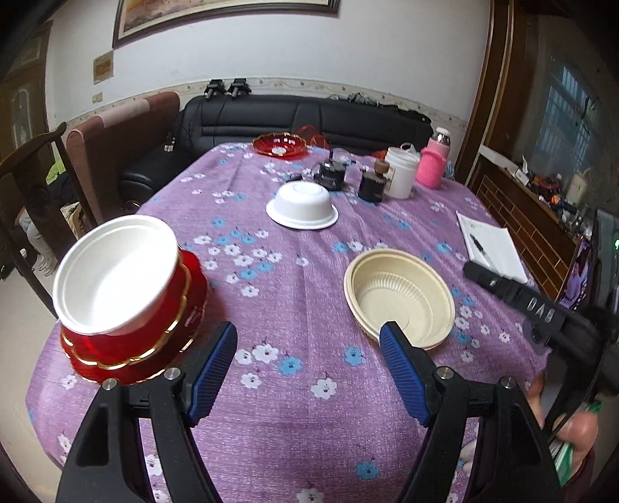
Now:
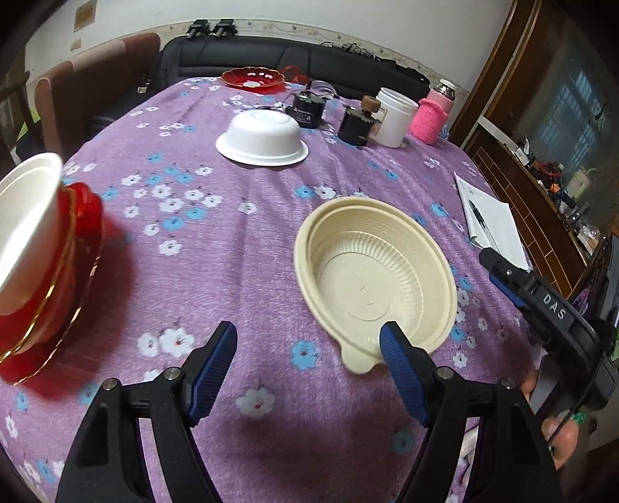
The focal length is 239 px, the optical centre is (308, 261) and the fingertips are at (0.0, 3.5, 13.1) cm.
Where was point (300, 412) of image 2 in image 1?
[354, 393]
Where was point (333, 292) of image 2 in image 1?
[369, 314]
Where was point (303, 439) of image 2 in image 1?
[357, 413]
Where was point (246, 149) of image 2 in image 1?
[292, 216]
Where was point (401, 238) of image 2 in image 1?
[413, 274]
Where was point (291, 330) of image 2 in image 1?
[343, 341]
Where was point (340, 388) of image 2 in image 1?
[379, 374]
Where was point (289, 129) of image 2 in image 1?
[323, 198]
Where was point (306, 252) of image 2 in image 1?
[351, 288]
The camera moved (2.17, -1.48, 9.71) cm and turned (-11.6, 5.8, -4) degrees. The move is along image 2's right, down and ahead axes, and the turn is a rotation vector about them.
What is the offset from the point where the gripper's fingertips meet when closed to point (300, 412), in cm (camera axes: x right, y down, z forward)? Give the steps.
Same point in image 1: (354, 393)
Lens distortion: significant, but it mostly cancels in the depth
With the camera's turn undone = (354, 393) rotated by (11.6, -5.8, 4) degrees = (320, 336)
Parallax in y = 336 - 412 = -76 px
Pixels from centre = 336 - 261 = 75 px
Depth = (focal length * move down - pixels from centre * move ahead) / parallax = (239 * (-1.48) - 75 * 9.71) / (-76) = (-353.72 - 728.25) / (-76) = -1081.97 / (-76) = 14.2 cm
Right of the camera: about -0.6 cm
Down from the camera: about 10.5 cm
From the fingertips = (right, down, depth) - fingertips = (-0.6, 10.5, 14.2) - (0.0, 3.5, 13.1) = (-0.6, 7.0, 1.1) cm
Between the fingers? no
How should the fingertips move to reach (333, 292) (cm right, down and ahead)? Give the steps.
Same point in image 1: (369, 314)
Lens distortion: too large to triangulate
Depth: about 20.2 cm
Right of the camera = (x - centre x) * depth / focal length = (333 - 308) * 20.2 / 239 = 2.1 cm
Down from the camera = (y - centre y) * depth / focal length = (292 - 261) * 20.2 / 239 = 2.6 cm
From the fingertips = (right, down, depth) - fingertips = (2.1, 2.6, 20.2) - (0.0, 3.5, 13.1) = (2.1, -0.9, 7.1) cm
Between the fingers? no
